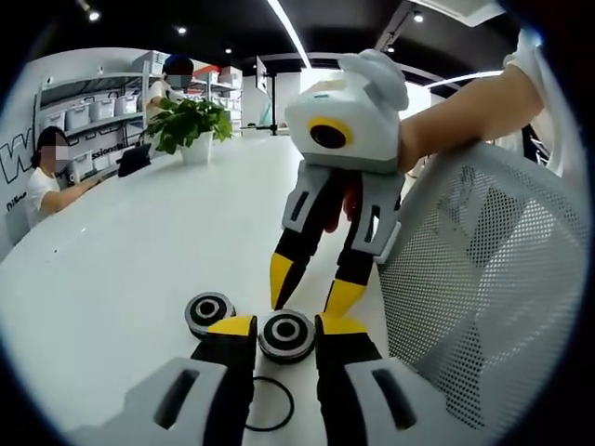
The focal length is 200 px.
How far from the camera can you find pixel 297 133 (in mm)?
116

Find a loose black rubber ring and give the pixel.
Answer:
[265,404]

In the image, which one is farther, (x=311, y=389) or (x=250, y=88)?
(x=250, y=88)

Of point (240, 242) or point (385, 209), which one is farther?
point (240, 242)

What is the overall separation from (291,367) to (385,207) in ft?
0.43

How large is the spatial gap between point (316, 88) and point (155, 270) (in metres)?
0.24

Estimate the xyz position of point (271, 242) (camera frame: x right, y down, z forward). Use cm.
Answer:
(-2.8, 2.1, 25.3)

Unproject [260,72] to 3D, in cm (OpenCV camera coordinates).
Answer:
(-33.8, -157.8, 156.2)

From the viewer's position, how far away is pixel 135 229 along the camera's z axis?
0.27 meters

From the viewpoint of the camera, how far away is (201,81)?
243.2cm

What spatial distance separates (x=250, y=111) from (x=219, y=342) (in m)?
5.95

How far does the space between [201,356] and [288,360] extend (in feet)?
0.24

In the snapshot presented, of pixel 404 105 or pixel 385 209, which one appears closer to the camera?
pixel 404 105

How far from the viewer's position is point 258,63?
4.781 ft

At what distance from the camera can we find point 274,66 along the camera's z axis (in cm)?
420.8

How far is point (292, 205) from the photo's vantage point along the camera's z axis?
16.2 cm

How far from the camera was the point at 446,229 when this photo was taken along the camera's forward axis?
0.16 meters

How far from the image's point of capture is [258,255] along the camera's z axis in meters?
0.23
